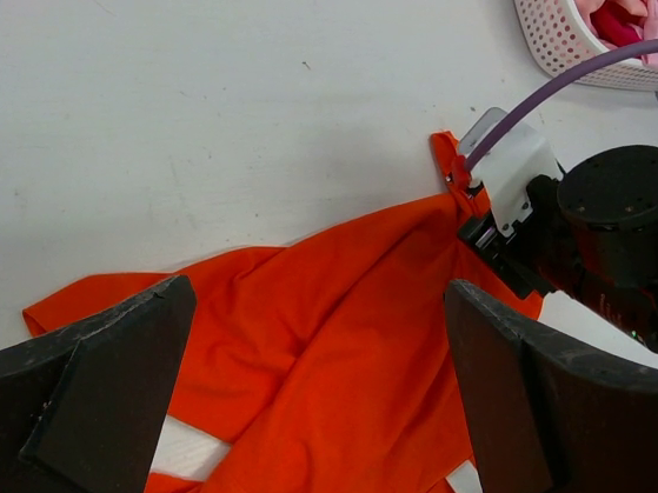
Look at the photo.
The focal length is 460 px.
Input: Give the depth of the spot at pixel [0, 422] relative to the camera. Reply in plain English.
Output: Estimated at 6.7 centimeters.
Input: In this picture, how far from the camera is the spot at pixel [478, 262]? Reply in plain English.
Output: Close to 44.9 centimeters.
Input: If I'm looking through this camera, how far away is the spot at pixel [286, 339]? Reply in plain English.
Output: Around 37.0 centimeters.
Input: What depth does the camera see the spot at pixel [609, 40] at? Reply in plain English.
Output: Approximately 54.7 centimeters.
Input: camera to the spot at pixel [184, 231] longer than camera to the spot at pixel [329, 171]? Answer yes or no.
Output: no
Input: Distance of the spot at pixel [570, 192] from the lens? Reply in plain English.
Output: Roughly 24.4 centimeters.
